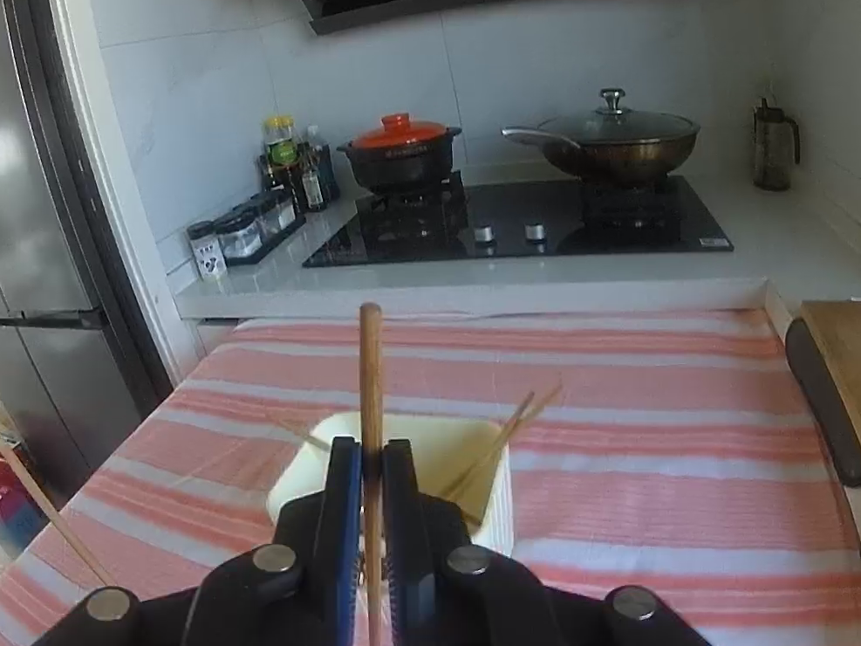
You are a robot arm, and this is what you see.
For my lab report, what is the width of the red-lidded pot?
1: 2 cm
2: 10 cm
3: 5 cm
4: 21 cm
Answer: 4
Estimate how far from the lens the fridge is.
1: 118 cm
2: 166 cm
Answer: 1
